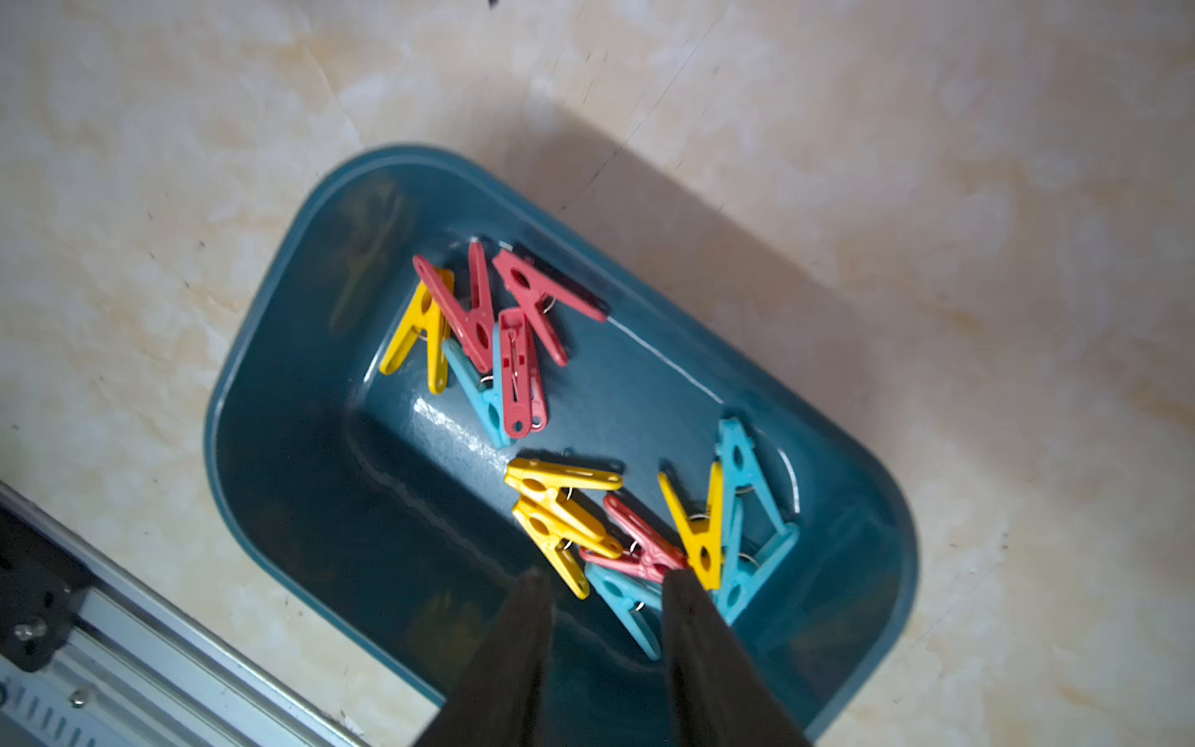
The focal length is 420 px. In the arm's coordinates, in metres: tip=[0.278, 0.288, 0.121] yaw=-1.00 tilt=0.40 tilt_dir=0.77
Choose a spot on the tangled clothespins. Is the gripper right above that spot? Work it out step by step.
Tangled clothespins: at (567, 512)
Where the gripper would land: (621, 459)
Gap right in the picture ≈ -0.025 m
Gap up in the picture ≈ -0.022 m
Picture right, in the arm's axes = (cos(yaw), sin(yaw)) = (cos(-1.00), sin(-1.00)) = (0.540, -0.841)
Picture up, in the arm's axes = (-sin(yaw), cos(yaw)) = (0.841, 0.540)
Move = gap right × picture right + gap up × picture up = -0.025 × (0.540, -0.841) + (-0.022) × (0.841, 0.540) = (-0.032, 0.009) m
Target = tip + move = (0.278, 0.288) + (-0.032, 0.009) = (0.246, 0.297) m
Distance to move = √((-0.032)² + 0.009²) = 0.033 m
Lined up (within 0.02 m)? 0.033 ≥ 0.02, so no
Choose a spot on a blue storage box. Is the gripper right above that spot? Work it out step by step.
Blue storage box: at (219, 415)
Where the gripper would land: (621, 459)
Gap right in the picture ≈ -0.150 m
Gap up in the picture ≈ 0.029 m
Picture right, in the arm's axes = (cos(yaw), sin(yaw)) = (cos(-1.00), sin(-1.00)) = (0.540, -0.841)
Picture up, in the arm's axes = (-sin(yaw), cos(yaw)) = (0.841, 0.540)
Move = gap right × picture right + gap up × picture up = -0.150 × (0.540, -0.841) + 0.029 × (0.841, 0.540) = (-0.057, 0.142) m
Target = tip + move = (0.278, 0.288) + (-0.057, 0.142) = (0.221, 0.430) m
Distance to move = √((-0.057)² + 0.142²) = 0.153 m
Lined up (within 0.02 m)? 0.153 ≥ 0.02, so no
